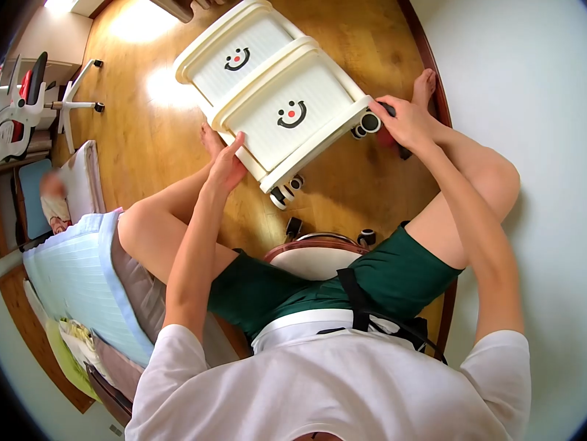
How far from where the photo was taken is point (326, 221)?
773 mm

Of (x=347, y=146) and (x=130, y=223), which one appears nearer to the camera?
(x=130, y=223)

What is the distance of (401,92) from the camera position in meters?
0.62

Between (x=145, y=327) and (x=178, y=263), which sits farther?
(x=145, y=327)

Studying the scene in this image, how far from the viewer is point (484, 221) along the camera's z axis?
9.15 inches

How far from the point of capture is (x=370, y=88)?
0.63 m

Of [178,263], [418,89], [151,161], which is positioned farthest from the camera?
[151,161]

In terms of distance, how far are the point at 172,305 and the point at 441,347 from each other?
3.589 feet

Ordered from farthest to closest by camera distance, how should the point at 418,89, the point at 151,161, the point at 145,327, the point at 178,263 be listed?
the point at 151,161 > the point at 418,89 > the point at 145,327 > the point at 178,263

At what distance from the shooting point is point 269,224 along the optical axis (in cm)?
81.4

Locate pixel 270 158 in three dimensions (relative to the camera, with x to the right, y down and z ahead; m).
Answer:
(-0.045, -0.120, 0.428)

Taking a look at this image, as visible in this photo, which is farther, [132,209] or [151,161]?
[151,161]

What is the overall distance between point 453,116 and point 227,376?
849 millimetres

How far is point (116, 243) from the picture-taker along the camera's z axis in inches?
15.10

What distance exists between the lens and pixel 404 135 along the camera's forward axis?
11.88 inches

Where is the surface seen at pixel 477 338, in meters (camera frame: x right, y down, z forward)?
(0.228, 0.154, 0.183)

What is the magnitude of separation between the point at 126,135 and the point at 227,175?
0.85 meters

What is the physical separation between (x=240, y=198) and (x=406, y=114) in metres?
0.65

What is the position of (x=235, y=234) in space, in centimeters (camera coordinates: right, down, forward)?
(-22.6, 5.3, 85.2)

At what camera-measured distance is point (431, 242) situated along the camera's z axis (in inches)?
13.33

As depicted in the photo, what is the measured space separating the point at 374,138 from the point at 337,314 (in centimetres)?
56.2

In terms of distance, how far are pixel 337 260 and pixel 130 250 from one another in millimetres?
457

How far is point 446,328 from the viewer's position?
29.04 inches
